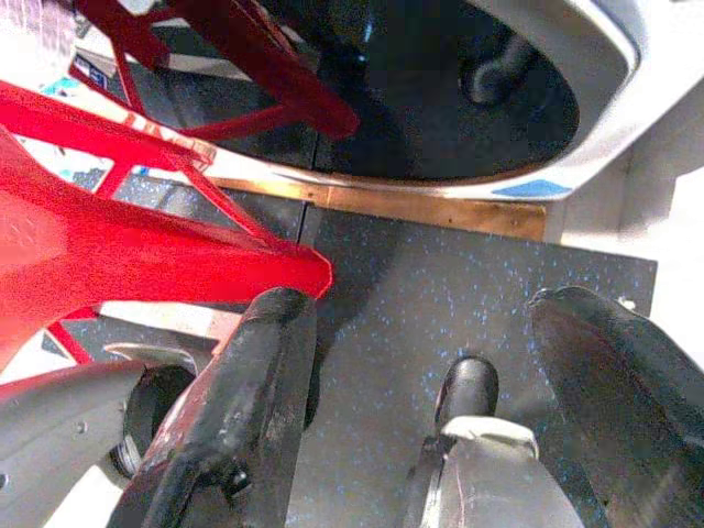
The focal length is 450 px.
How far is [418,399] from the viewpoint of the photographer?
2.025ft

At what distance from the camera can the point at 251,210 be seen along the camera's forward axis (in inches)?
27.40

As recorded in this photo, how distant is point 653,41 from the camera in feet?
0.803

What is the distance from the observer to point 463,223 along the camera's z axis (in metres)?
0.670

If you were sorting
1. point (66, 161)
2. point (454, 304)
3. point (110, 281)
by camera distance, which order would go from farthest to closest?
1. point (66, 161)
2. point (454, 304)
3. point (110, 281)

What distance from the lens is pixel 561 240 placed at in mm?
719

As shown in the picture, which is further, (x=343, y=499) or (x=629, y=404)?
(x=343, y=499)

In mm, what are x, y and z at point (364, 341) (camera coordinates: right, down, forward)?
(16, 120, 640)

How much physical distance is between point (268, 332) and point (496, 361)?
58.0cm

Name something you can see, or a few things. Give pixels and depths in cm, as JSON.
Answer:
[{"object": "speckled floor", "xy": [439, 275], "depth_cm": 62.2}]

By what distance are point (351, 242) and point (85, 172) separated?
47.3cm

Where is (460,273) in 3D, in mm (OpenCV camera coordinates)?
(148, 21, 616)

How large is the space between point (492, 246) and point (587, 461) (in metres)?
0.555

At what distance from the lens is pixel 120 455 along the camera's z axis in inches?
11.71

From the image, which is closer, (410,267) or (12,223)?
(12,223)

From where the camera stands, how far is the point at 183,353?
36.0 cm

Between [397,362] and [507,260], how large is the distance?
0.681ft

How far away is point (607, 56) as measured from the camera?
0.214 meters
